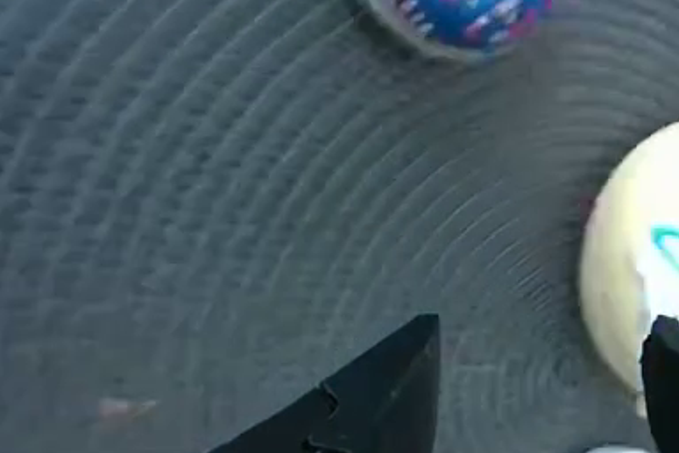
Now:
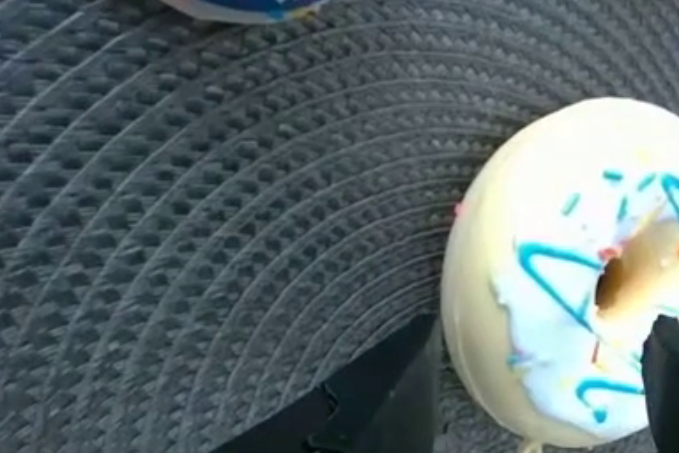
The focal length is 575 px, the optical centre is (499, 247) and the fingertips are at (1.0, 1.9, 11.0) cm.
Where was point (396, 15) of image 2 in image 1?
[557, 48]
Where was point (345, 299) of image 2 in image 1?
[507, 270]
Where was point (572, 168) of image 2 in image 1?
out of view
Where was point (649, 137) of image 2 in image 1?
out of view
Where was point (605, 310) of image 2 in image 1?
out of view
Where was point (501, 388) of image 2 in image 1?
[630, 345]
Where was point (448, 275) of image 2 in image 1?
[587, 253]
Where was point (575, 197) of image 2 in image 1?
out of view
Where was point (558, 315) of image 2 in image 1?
out of view
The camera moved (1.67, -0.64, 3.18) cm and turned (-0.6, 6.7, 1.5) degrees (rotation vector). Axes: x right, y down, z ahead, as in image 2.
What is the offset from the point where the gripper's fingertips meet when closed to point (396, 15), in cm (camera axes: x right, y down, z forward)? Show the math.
In image 1: (557, 48)
Lens distortion: small
With the camera's turn undone = (557, 48) rotated by (0.6, -6.7, -1.5) degrees = (484, 42)
Disparity in x = 484 − 396 = 88 px
Pixels from centre = 484 − 499 = -15 px
Depth = (focal length × move right − pixels from centre × move ahead) / disparity = (575 × 1.67 − (-15) × 3.18) / 88 = (960.25 − (-47.7)) / 88 = 1007.95 / 88 = 11.5 cm
Right of the camera = (x − centre x) × depth / focal length = (396 − 499) × 11.5 / 575 = -2.1 cm
Down from the camera = (y − centre y) × depth / focal length = (15 − 247) × 11.5 / 575 = -4.6 cm
Offset = (right, down, depth) − fingertips = (-2.1, -4.6, 11.5) − (1.0, 1.9, 11.0) = (-3.1, -6.5, 0.5) cm
If I closed now, would that point be between the fingertips? no
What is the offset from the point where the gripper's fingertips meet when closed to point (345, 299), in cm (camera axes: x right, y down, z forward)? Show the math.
In image 1: (507, 270)
Lens distortion: small
With the camera's turn undone = (507, 270) rotated by (0.6, -6.7, -1.5) degrees = (440, 265)
Disparity in x = 440 − 345 = 95 px
Pixels from centre = 440 − 499 = -59 px
Depth = (focal length × move right − pixels from centre × move ahead) / disparity = (575 × 1.67 − (-59) × 3.18) / 95 = (960.25 − (-187.62)) / 95 = 1147.87 / 95 = 12.1 cm
Right of the camera = (x − centre x) × depth / focal length = (345 − 499) × 12.1 / 575 = -3.2 cm
Down from the camera = (y − centre y) × depth / focal length = (299 − 247) × 12.1 / 575 = 1.1 cm
Offset = (right, down, depth) − fingertips = (-3.2, 1.1, 12.1) − (1.0, 1.9, 11.0) = (-4.2, -0.8, 1.1) cm
If I closed now, would that point be between the fingertips? maybe
